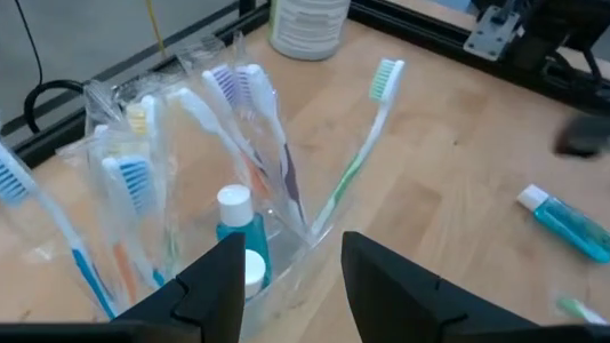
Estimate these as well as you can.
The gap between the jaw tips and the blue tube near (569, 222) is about 37.6 cm.
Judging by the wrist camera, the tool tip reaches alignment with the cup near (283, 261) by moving down.
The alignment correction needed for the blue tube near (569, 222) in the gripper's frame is 28.7 cm right and 10.3 cm down.
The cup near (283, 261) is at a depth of 32.2 cm.
